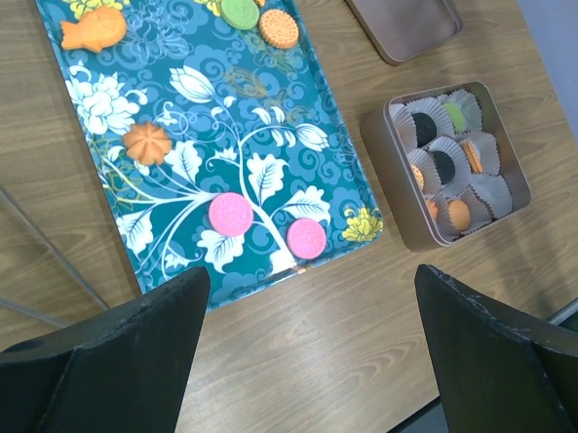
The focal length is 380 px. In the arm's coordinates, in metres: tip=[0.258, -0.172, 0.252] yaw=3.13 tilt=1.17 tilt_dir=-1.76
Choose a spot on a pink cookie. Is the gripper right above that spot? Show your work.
Pink cookie: at (230, 213)
Going straight down, the gripper lands at: (216, 306)
Error right in the image ≈ 0.009 m
Error up in the image ≈ 0.090 m
Image right, in the arm's axes = (cos(yaw), sin(yaw)) = (cos(3.13), sin(3.13)) = (-1.000, 0.012)
Image up, in the arm's axes = (-sin(yaw), cos(yaw)) = (-0.012, -1.000)
Move = error right × image right + error up × image up = 0.009 × (-1.000, 0.012) + 0.090 × (-0.012, -1.000) = (-0.010, -0.090) m
New position = tip + move = (0.258, -0.172) + (-0.010, -0.090) = (0.248, -0.262) m
Length of the move = √((-0.010)² + (-0.090)²) = 0.091 m
Lined up (within 0.02 m)? 0.091 ≥ 0.02, so no
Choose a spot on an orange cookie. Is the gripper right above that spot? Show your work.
Orange cookie: at (278, 26)
Going straight down, the gripper lands at: (216, 306)
Error right in the image ≈ 0.049 m
Error up in the image ≈ 0.318 m
Image right, in the arm's axes = (cos(yaw), sin(yaw)) = (cos(3.13), sin(3.13)) = (-1.000, 0.012)
Image up, in the arm's axes = (-sin(yaw), cos(yaw)) = (-0.012, -1.000)
Move = error right × image right + error up × image up = 0.049 × (-1.000, 0.012) + 0.318 × (-0.012, -1.000) = (-0.053, -0.317) m
New position = tip + move = (0.258, -0.172) + (-0.053, -0.317) = (0.205, -0.489) m
Length of the move = √((-0.053)² + (-0.317)²) = 0.321 m
Lined up (within 0.02 m)? 0.321 ≥ 0.02, so no
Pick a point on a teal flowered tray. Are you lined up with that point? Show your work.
Teal flowered tray: at (246, 107)
Going straight down, the gripper lands at: (216, 306)
Error right in the image ≈ 0.020 m
Error up in the image ≈ 0.211 m
Image right, in the arm's axes = (cos(yaw), sin(yaw)) = (cos(3.13), sin(3.13)) = (-1.000, 0.012)
Image up, in the arm's axes = (-sin(yaw), cos(yaw)) = (-0.012, -1.000)
Move = error right × image right + error up × image up = 0.020 × (-1.000, 0.012) + 0.211 × (-0.012, -1.000) = (-0.023, -0.211) m
New position = tip + move = (0.258, -0.172) + (-0.023, -0.211) = (0.235, -0.383) m
Length of the move = √((-0.023)² + (-0.211)²) = 0.212 m
Lined up (within 0.02 m)? 0.212 ≥ 0.02, so no
